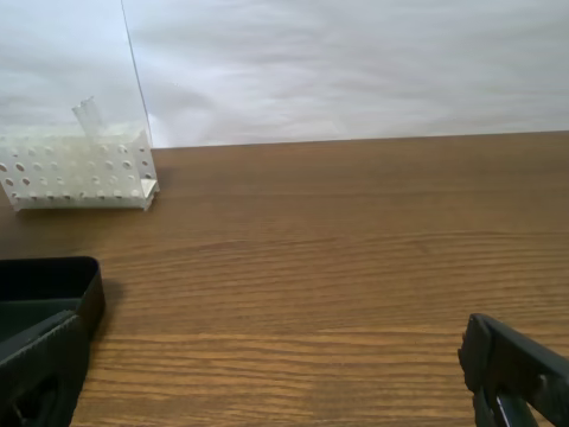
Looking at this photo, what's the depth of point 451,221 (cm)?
42.8
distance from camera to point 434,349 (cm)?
28.9
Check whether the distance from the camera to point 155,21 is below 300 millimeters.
No.
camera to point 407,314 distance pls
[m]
0.317
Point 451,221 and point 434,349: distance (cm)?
18.1
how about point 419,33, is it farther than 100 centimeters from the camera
No.
